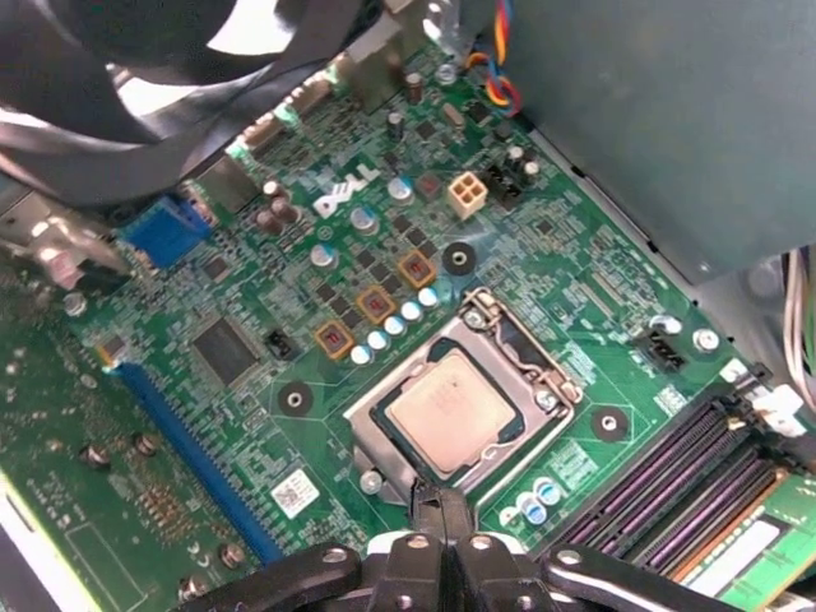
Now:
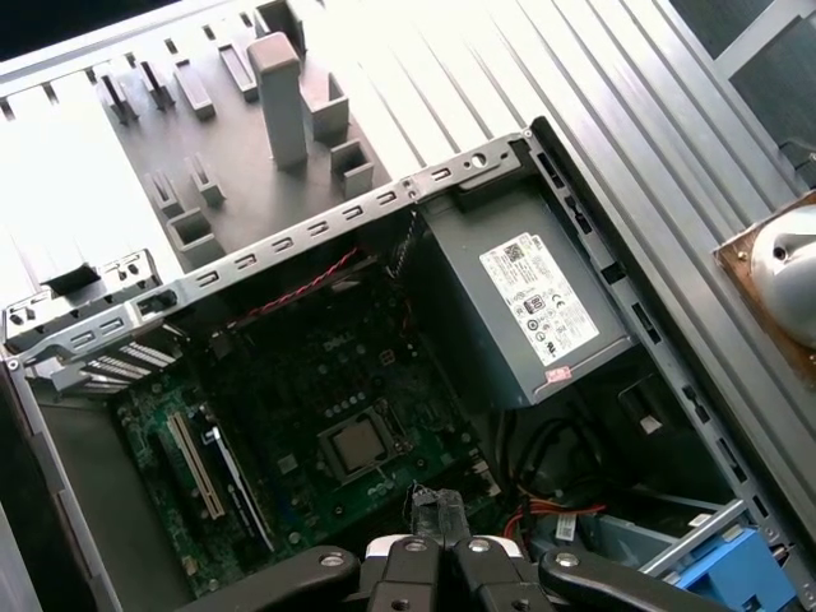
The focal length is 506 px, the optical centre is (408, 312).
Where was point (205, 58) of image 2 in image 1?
out of view
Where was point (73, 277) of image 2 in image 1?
out of view
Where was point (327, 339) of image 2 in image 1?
[319, 192]
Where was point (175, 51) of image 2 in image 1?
out of view
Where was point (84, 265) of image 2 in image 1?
out of view
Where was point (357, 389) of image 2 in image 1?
[414, 284]
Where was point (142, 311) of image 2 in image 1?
out of view
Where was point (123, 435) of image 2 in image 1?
out of view
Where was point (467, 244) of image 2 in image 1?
out of view
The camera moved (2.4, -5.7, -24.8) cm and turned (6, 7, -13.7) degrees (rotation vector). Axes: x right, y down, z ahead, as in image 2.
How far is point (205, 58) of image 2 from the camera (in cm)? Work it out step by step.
Same point in image 1: out of view, so can't triangulate
Depth ≈ 48.7 cm
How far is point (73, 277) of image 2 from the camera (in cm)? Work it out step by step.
Same point in image 1: out of view, so can't triangulate
Depth ≈ 29.5 cm
